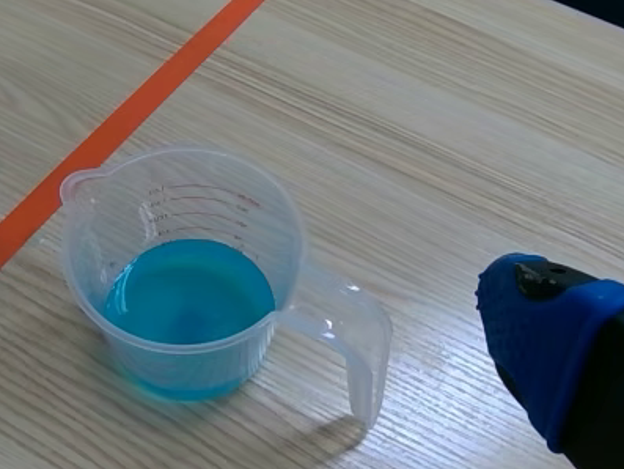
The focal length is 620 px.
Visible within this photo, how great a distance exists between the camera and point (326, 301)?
0.800ft

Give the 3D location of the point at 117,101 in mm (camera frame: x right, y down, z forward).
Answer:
(-124, -84, 389)

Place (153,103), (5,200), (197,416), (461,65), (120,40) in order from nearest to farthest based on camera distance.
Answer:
(197,416), (5,200), (153,103), (120,40), (461,65)

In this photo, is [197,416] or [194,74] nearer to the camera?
[197,416]

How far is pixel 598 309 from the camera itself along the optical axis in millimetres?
85

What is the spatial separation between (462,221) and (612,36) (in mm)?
245

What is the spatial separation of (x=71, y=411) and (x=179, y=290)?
0.076m

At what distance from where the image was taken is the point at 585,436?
3.55 inches

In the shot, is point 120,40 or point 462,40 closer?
point 120,40

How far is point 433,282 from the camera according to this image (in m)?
0.347

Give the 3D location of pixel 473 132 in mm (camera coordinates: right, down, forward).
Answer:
(108, -67, 419)

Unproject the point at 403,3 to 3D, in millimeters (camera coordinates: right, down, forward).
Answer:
(70, -178, 486)

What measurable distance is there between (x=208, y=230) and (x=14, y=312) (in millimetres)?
107

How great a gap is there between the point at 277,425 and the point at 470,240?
0.530 ft

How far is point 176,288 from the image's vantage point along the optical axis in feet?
0.995

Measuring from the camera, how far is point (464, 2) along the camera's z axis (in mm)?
498

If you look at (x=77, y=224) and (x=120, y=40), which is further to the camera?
(x=120, y=40)

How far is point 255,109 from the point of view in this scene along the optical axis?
401 millimetres

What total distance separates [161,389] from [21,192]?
14.8cm

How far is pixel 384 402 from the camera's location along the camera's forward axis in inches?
11.95

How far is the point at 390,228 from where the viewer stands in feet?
1.193

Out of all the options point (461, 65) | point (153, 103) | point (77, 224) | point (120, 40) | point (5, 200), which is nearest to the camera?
point (77, 224)

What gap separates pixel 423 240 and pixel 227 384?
149mm
